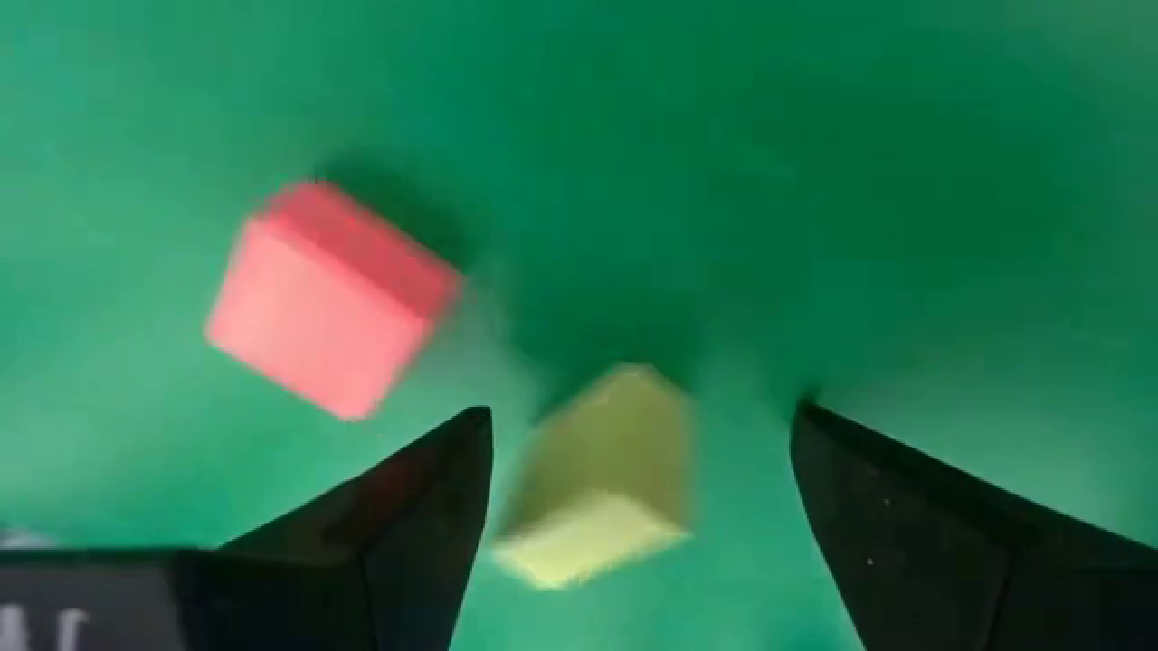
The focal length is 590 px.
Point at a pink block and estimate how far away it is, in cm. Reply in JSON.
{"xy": [328, 297], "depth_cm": 9.4}
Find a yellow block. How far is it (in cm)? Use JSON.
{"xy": [607, 474], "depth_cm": 8.8}
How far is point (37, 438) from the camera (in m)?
0.180
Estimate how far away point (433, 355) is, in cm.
11.9
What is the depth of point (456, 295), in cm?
10.8
